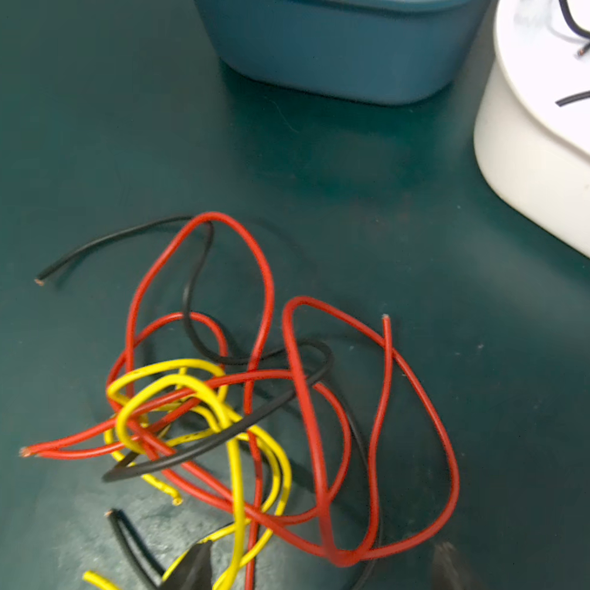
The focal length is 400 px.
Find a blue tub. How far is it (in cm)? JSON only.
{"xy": [382, 52], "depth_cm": 17.4}
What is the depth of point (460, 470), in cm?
17.1
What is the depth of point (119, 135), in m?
0.219
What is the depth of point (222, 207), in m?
0.206
